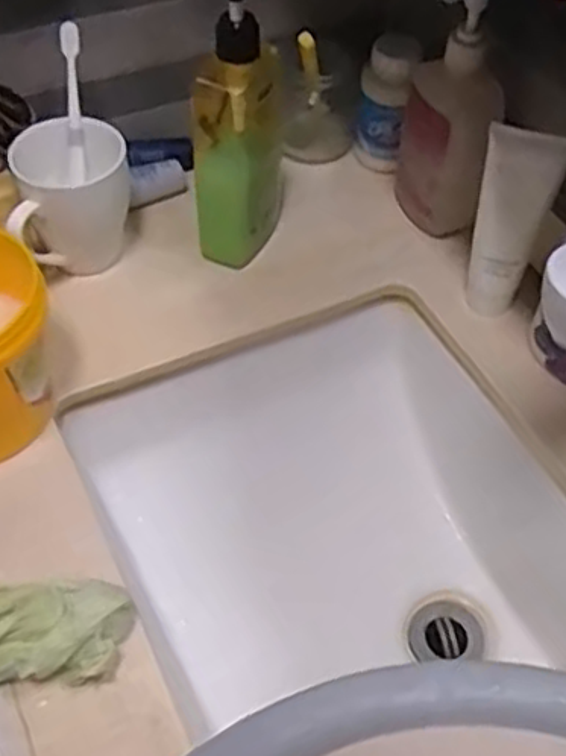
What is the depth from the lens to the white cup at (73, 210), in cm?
68.3
